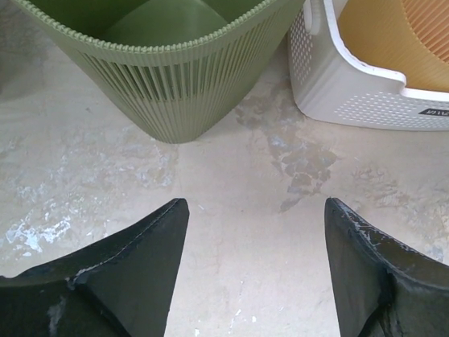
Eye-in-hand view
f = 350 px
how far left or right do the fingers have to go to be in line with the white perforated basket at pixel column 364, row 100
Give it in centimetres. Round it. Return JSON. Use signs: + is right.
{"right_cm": 11}
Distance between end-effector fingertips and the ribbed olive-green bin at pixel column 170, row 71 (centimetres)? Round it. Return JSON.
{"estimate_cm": 11}
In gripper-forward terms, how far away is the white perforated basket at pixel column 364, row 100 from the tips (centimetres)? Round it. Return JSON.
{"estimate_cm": 22}
